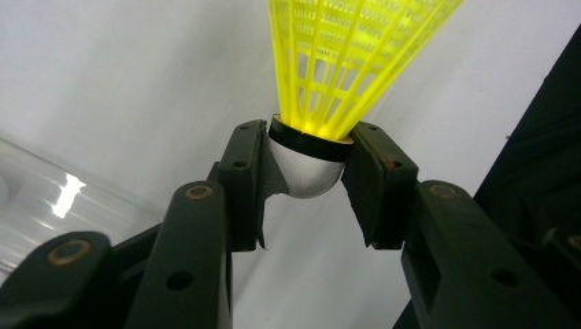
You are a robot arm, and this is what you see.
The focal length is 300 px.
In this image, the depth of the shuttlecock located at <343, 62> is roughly 8.5 cm.
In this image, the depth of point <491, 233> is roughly 6.2 cm.
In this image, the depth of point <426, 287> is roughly 7.0 cm.
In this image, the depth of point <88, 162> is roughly 14.6 cm.
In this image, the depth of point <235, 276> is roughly 15.9 cm.
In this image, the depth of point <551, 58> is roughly 15.9 cm.
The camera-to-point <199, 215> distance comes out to 6.7 cm.
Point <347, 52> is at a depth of 8.4 cm.
